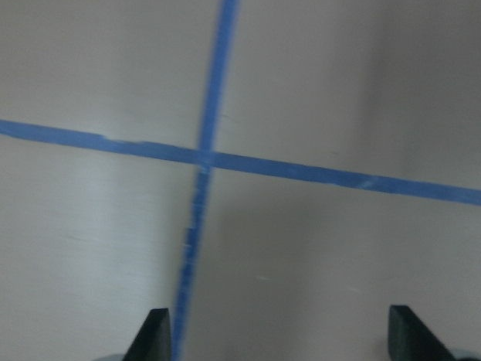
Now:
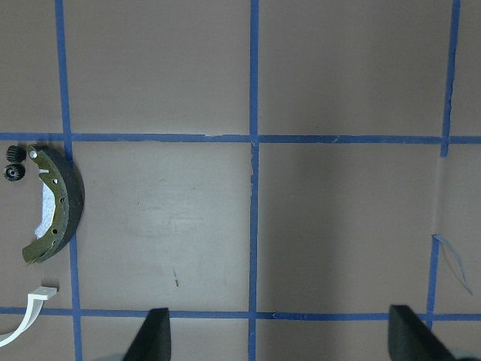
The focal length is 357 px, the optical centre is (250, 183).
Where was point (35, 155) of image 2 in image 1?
out of view
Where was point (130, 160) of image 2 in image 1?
out of view
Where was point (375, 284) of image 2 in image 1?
out of view
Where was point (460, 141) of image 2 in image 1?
out of view
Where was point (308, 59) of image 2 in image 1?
out of view
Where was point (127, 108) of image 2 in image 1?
out of view
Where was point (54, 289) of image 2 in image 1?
out of view
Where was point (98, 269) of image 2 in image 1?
out of view
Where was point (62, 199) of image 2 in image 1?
out of view
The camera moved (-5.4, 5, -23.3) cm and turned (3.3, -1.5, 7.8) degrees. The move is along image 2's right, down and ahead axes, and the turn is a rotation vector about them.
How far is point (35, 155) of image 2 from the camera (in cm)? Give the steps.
Same point in image 1: out of view, so can't triangulate
Estimated depth ≈ 43.6 cm
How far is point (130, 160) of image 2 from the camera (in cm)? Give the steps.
Same point in image 1: out of view, so can't triangulate
Estimated depth ≈ 45.9 cm
